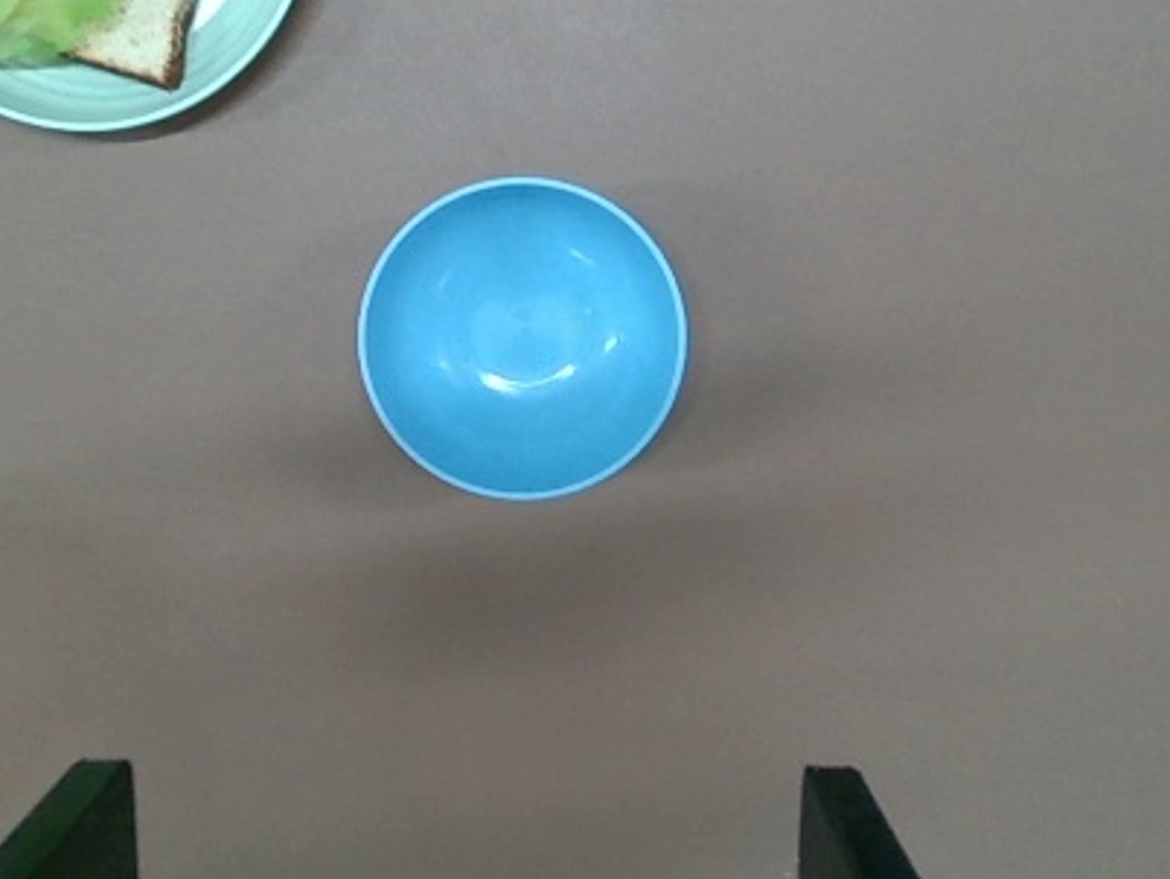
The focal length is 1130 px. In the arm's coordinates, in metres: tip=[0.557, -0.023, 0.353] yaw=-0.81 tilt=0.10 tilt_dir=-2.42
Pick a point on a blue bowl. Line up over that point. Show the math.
Blue bowl: at (525, 339)
Going straight down, the gripper lands at: (524, 359)
Error right in the picture ≈ 0.001 m
Error up in the picture ≈ 0.010 m
Picture right, in the arm's axes = (cos(yaw), sin(yaw)) = (cos(-0.81), sin(-0.81)) = (0.689, -0.724)
Picture up, in the arm's axes = (-sin(yaw), cos(yaw)) = (0.724, 0.689)
Move = error right · picture right + error up · picture up = 0.001 · (0.689, -0.724) + 0.010 · (0.724, 0.689) = (0.008, 0.006) m
Goal = tip + move = (0.557, -0.023) + (0.008, 0.006) = (0.565, -0.017) m
Length of the move = √(0.008² + 0.006²) = 0.010 m
Lined up before moving (within 0.02 m)? 0.010 < 0.02, so yes
